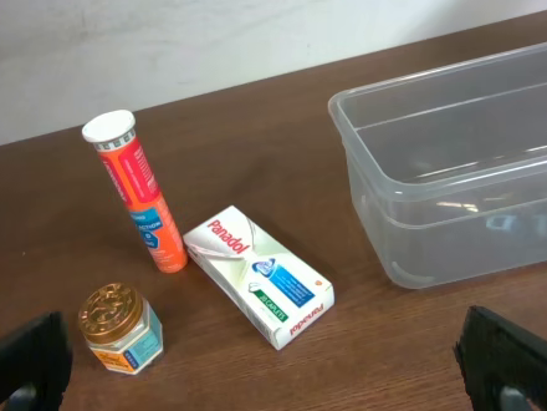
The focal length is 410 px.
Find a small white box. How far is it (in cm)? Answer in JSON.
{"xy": [280, 292], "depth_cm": 26.7}
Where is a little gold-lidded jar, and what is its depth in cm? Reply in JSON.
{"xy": [119, 323], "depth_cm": 24.3}
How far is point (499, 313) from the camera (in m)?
0.254
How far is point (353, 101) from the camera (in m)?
0.300
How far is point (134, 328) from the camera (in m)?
0.246
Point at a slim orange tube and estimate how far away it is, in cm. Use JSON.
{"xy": [108, 131], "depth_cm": 25.5}
